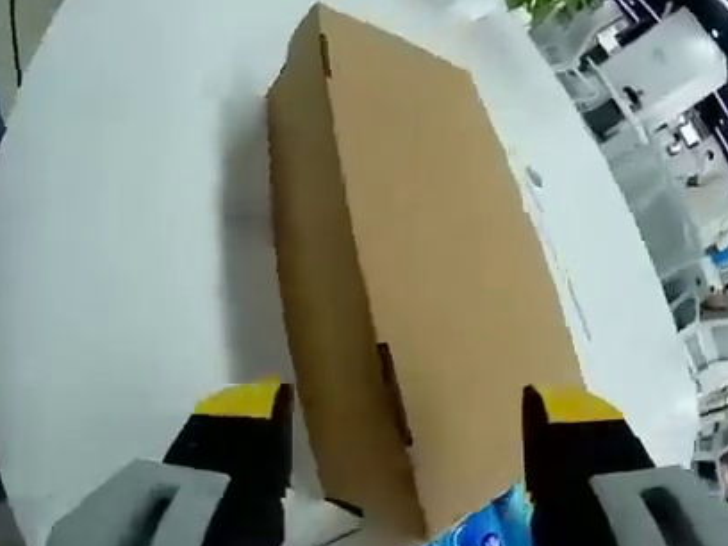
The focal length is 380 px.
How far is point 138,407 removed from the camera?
134 mm

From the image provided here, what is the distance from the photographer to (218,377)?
0.534 feet

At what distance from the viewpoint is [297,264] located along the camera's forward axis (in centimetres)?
17.6

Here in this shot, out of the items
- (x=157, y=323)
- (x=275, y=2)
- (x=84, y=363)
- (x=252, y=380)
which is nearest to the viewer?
(x=84, y=363)

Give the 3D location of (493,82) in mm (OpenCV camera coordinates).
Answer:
(168, -244, 424)

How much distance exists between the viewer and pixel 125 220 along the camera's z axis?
0.465ft

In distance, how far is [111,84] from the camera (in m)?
0.135

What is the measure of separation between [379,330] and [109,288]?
0.114 metres

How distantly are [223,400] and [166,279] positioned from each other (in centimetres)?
8.6

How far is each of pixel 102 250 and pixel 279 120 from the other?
0.114m

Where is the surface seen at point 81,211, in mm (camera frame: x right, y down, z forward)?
(-122, -21, 127)

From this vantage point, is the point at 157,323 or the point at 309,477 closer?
the point at 157,323

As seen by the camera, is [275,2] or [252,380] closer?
[252,380]

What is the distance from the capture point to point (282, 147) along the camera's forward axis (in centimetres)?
18.4

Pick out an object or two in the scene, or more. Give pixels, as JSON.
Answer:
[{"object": "box", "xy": [411, 266]}]

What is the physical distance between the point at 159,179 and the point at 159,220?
0.020 metres

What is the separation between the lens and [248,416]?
0.278ft

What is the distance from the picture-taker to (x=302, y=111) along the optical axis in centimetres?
16.9
